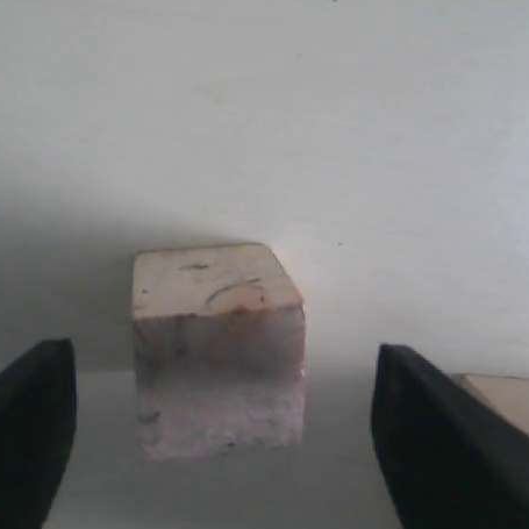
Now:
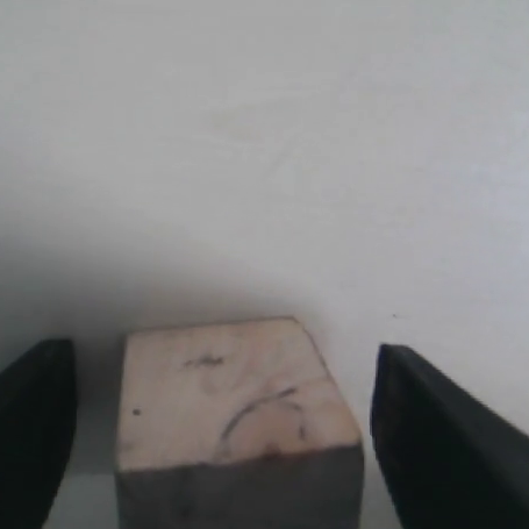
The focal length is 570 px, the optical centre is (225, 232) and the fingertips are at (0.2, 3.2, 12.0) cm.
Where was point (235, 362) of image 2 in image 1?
[217, 266]
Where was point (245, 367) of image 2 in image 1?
[225, 269]
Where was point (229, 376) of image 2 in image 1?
[212, 273]
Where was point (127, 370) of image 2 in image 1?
[136, 272]
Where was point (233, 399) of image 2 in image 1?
[214, 284]
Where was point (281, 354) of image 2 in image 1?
[251, 262]
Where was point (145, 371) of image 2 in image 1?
[150, 272]
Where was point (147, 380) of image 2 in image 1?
[151, 276]
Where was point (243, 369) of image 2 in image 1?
[223, 270]
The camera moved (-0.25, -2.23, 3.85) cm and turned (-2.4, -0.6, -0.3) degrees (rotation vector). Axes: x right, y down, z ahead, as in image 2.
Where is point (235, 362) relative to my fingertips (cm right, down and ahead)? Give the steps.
In image 1: (217, 266)
Lens distortion: small
Without the rotation = (217, 266) rotated by (2.4, 0.6, 0.3) degrees = (223, 242)
Parallax in y = 242 − 362 = -120 px
Pixels from centre = 242 − 232 = 10 px
Depth = (focal length × move down − pixels from centre × move ahead) / parallax = (570 × (-2.23) − 10 × 3.85) / (-120) = (-1271.1 − 38.5) / (-120) = -1309.6 / (-120) = 10.9 cm
Right of the camera = (x − centre x) × depth / focal length = (235 − 225) × 10.9 / 570 = 0.2 cm
Down from the camera = (y − centre y) × depth / focal length = (362 − 232) × 10.9 / 570 = 2.5 cm
From the fingertips = (right, down, depth) − fingertips = (0.2, 2.5, 10.9) − (0.2, 3.2, 12.0) = (0.0, -0.7, -1.1) cm
Between the fingers? maybe
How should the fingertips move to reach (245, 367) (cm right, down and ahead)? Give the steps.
In image 1: (225, 269)
Lens distortion: small
Without the rotation = (225, 269) rotated by (2.4, 0.6, 0.3) degrees = (231, 245)
Parallax in y = 245 − 367 = -122 px
Pixels from centre = 245 − 232 = 13 px
Depth = (focal length × move down − pixels from centre × move ahead) / parallax = (570 × (-2.23) − 13 × 3.85) / (-122) = (-1271.1 − 50.05) / (-122) = -1321.15 / (-122) = 10.8 cm
Right of the camera = (x − centre x) × depth / focal length = (245 − 225) × 10.8 / 570 = 0.4 cm
Down from the camera = (y − centre y) × depth / focal length = (367 − 232) × 10.8 / 570 = 2.6 cm
From the fingertips = (right, down, depth) − fingertips = (0.4, 2.6, 10.8) − (0.2, 3.2, 12.0) = (0.2, -0.6, -1.2) cm
Between the fingers? yes
